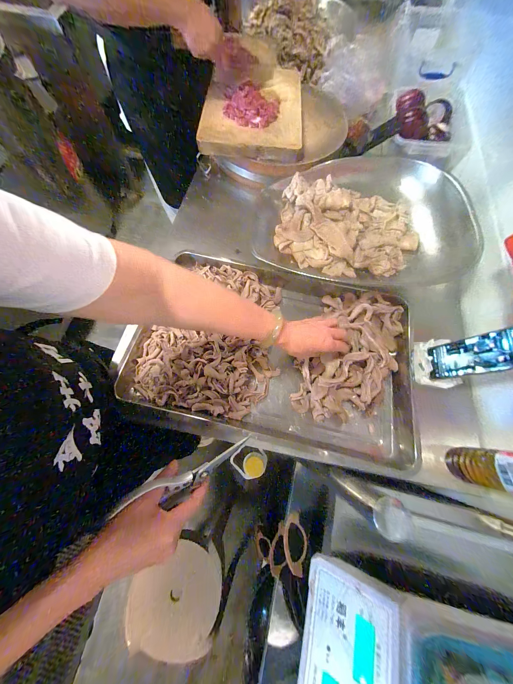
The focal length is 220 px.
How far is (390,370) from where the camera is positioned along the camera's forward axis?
48.1cm

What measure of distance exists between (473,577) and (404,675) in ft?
0.792

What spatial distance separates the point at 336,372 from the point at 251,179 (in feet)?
2.144

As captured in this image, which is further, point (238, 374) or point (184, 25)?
point (184, 25)

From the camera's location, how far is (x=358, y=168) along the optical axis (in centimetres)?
67.0

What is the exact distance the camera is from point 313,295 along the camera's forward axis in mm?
571

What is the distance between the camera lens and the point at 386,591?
276 mm

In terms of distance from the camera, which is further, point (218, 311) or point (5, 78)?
point (5, 78)

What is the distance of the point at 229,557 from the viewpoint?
841 millimetres

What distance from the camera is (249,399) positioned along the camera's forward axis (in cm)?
46.9

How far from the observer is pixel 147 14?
51.2cm

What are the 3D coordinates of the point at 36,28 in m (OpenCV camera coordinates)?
(-1.003, -1.428, 1.017)

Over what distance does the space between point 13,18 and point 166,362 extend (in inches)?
72.74

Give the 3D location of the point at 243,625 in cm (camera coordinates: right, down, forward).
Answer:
(-4.3, 96.1, 75.6)

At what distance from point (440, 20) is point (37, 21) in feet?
5.571

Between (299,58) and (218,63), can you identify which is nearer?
(218,63)

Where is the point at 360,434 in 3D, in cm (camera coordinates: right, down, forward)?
(21.1, 18.8, 45.2)

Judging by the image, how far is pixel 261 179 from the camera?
0.695m

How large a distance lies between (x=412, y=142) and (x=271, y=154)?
1.421 feet

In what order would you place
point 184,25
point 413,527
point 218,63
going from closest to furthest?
point 413,527
point 184,25
point 218,63

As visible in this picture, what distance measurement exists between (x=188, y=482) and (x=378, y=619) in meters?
0.275

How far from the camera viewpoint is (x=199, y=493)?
827mm

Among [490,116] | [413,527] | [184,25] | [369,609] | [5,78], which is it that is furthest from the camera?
[5,78]
